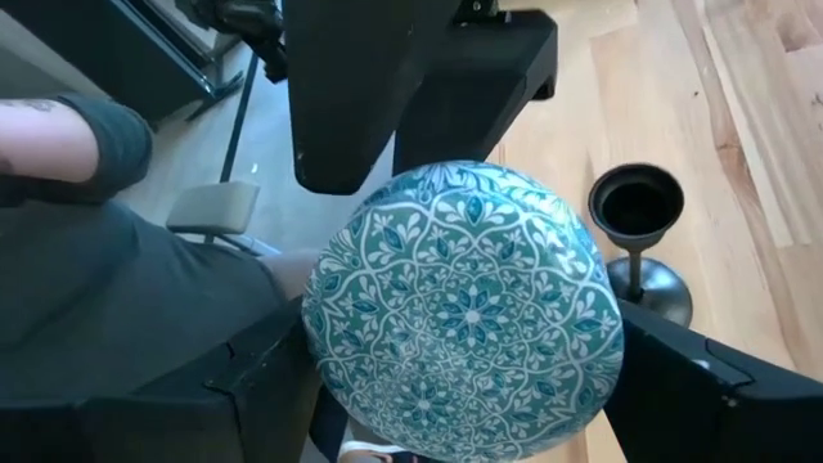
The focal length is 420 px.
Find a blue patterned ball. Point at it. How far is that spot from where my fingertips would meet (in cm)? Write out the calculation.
Where the fingertips would meet: at (459, 301), depth ≈ 10.9 cm
Blue patterned ball: at (461, 314), depth ≈ 7.6 cm
Forward = object depth - fingertip depth = 7.6 - 10.9 = -3.3 cm
Right of the fingertips ≈ -0.3 cm
Down from the fingertips ≈ -0.3 cm
Straight-line distance = √(forward² + right² + down²) = √((-3.3)² + (-0.3)² + (-0.3)²) = 3.3 cm
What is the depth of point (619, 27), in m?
0.37
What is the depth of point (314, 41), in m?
0.07
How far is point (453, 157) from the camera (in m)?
0.12
